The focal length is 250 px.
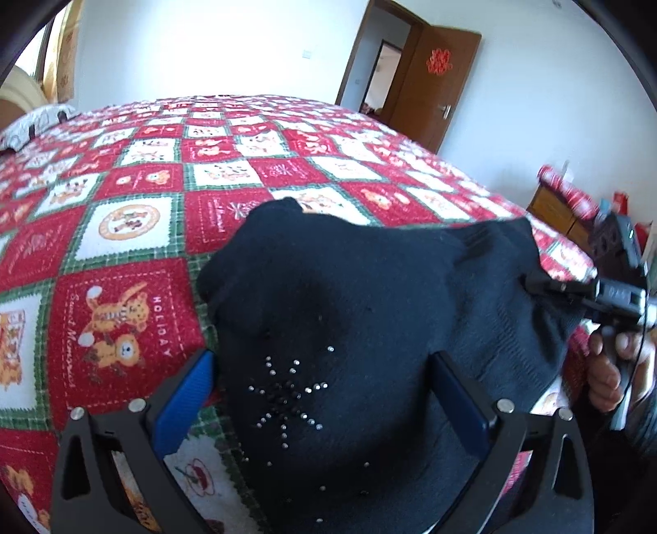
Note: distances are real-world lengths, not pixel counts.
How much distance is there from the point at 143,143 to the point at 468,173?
254.5 cm

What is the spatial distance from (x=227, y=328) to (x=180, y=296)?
0.04 metres

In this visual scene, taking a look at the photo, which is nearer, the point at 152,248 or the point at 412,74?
the point at 152,248

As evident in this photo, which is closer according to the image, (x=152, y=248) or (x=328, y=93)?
(x=152, y=248)

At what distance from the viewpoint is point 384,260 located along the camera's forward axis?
12.4 cm

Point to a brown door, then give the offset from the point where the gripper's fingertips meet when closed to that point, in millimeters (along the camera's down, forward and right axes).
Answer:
[435, 82], offset (-2111, 1693, 1202)

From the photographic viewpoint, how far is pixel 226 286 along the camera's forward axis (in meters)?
0.11

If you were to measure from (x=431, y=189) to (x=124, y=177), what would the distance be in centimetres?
42.4

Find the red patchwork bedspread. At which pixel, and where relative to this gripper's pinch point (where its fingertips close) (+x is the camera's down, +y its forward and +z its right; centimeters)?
(122, 255), offset (-5.1, -0.6, -12.7)

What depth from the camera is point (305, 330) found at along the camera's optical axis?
0.10 meters

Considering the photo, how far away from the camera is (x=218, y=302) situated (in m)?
0.11

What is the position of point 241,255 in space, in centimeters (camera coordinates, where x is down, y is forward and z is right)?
(-1.2, 11.8, -3.9)

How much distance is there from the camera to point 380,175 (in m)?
0.34

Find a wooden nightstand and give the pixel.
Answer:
[558,214]

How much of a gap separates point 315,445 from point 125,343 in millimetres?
98

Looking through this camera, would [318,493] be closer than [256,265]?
Yes

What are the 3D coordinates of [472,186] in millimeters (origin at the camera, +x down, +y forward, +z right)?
(-236, 517, 380)

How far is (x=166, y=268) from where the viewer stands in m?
0.13

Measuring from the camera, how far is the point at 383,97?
3440 mm

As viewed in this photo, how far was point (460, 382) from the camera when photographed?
7.8 cm
